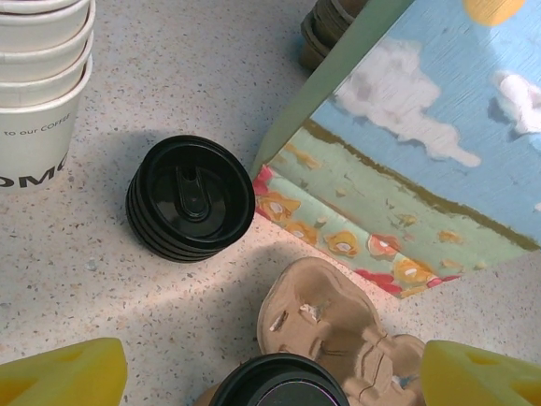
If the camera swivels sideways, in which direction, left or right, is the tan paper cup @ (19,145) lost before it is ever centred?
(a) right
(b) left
(a) right
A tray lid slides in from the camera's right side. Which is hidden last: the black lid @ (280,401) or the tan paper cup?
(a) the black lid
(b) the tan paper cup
(b) the tan paper cup
